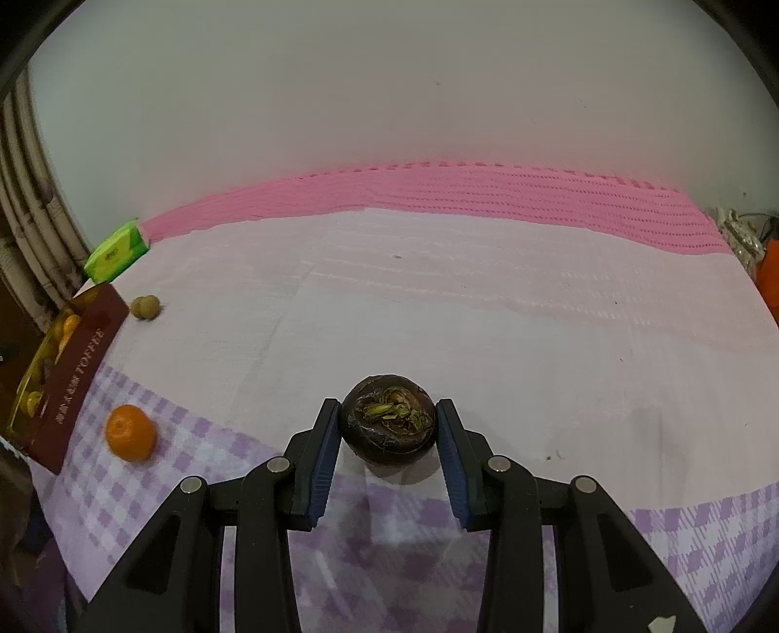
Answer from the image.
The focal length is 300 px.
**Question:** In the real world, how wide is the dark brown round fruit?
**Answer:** My estimate is 3.6 cm.

